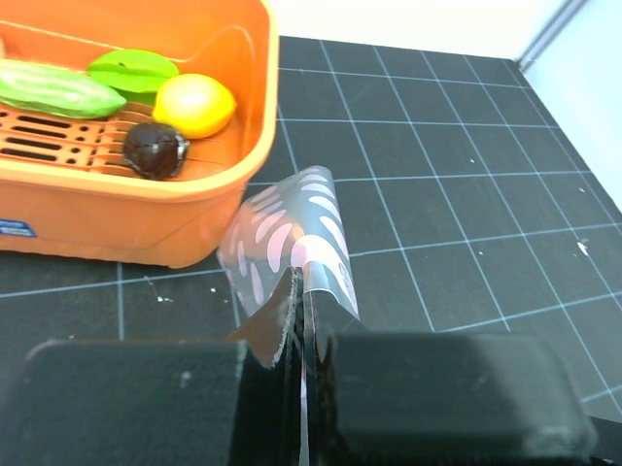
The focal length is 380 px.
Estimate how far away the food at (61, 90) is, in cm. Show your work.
Real size: about 4.5 cm
Edges: (57, 114), (65, 70)
Size in the image = sqrt((65 - 57)^2 + (114 - 70)^2) = 45 px
Depth = focal length * real size / size in the image = 380 * 4.5 / 45 = 38.0 cm
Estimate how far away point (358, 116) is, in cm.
57.8
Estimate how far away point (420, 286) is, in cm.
45.4
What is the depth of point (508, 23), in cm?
74.8
